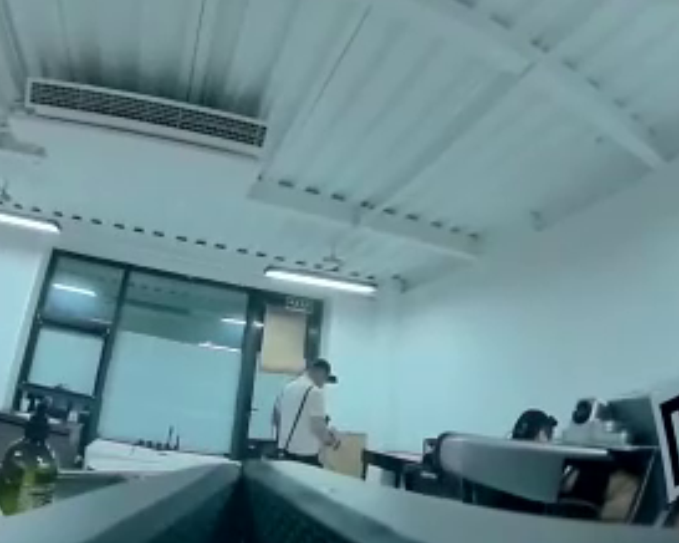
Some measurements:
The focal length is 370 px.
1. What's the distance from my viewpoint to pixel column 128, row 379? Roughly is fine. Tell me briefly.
4.8 m.
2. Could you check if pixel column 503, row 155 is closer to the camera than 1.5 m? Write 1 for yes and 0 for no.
0
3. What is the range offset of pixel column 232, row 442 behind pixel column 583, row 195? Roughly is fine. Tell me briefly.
About 1.6 m further away.
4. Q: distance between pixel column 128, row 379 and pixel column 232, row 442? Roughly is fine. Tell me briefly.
1.9 m
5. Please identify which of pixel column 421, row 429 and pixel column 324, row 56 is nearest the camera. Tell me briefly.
Pixel column 324, row 56, by the look of it.
